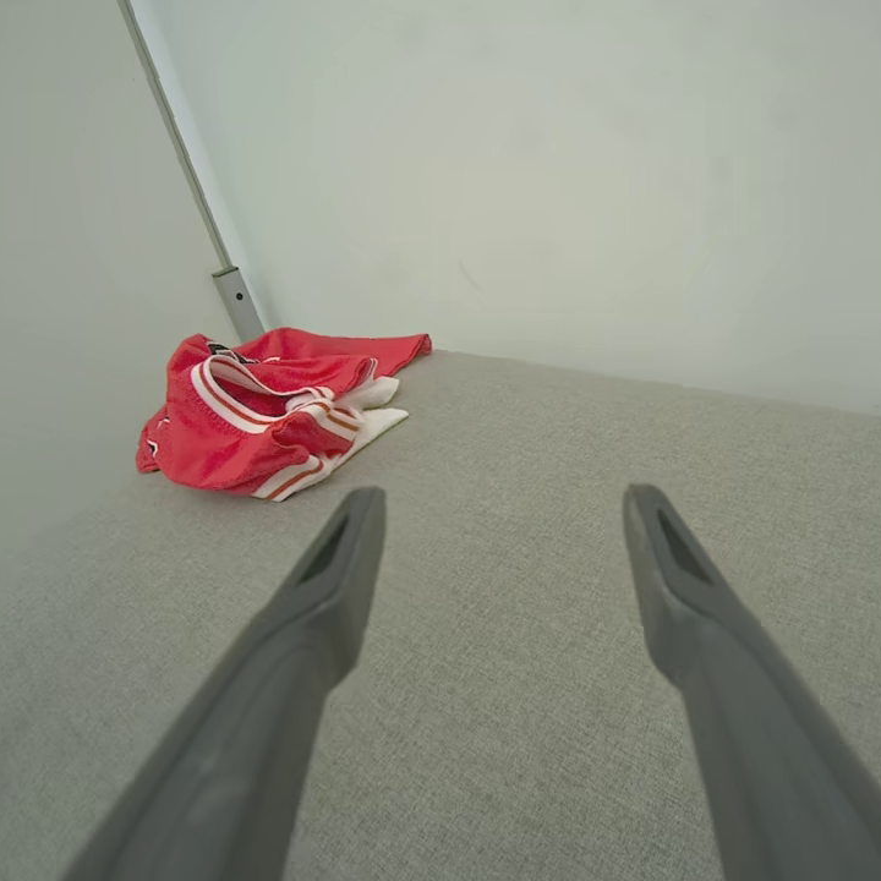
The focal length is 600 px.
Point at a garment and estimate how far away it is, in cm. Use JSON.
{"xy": [251, 454], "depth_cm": 35.6}
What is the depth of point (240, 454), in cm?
37.1
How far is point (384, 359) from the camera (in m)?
0.553
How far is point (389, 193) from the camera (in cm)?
72.7
